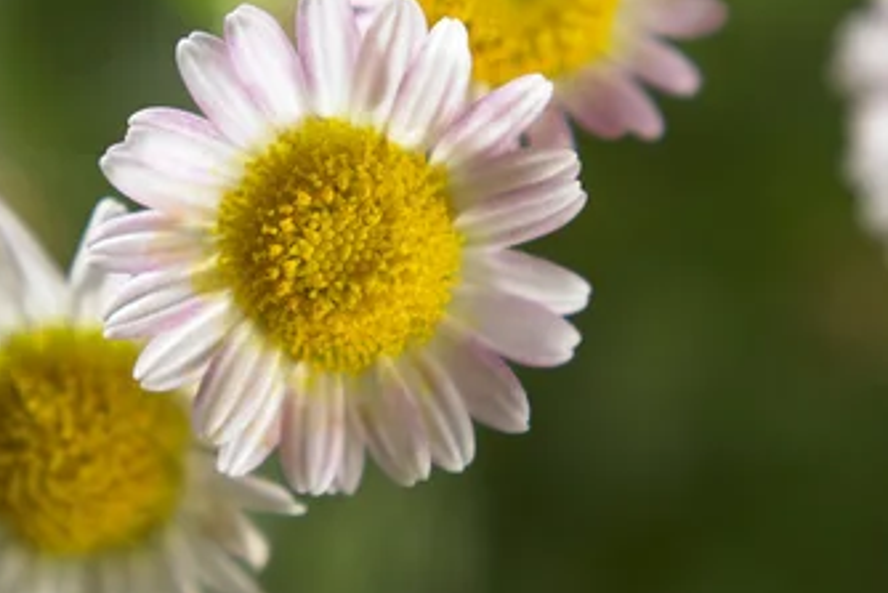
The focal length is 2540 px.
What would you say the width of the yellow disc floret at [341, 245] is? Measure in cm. approx. 1.0 centimetres
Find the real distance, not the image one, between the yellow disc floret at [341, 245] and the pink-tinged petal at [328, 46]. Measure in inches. approx. 0.4 inches
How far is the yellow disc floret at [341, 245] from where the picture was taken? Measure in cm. approx. 10.6 centimetres
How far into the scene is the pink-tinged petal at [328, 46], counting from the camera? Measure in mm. approx. 102 millimetres
